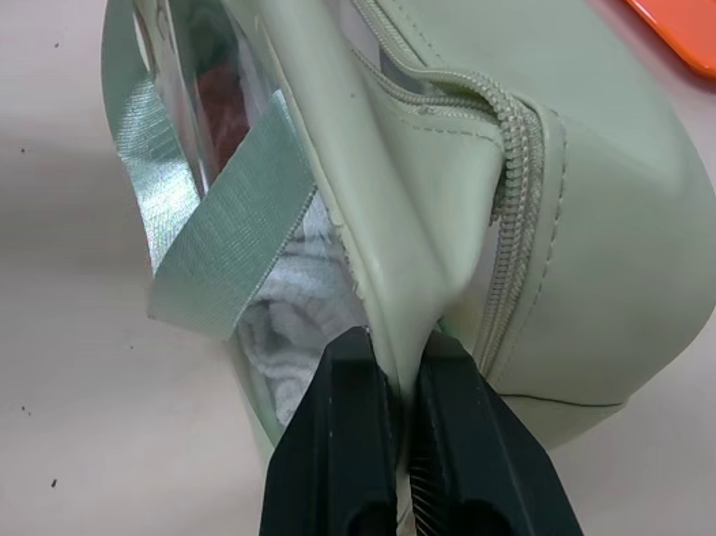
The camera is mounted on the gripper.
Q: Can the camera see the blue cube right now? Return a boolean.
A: false
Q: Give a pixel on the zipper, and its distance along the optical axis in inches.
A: column 504, row 222, 3.4in
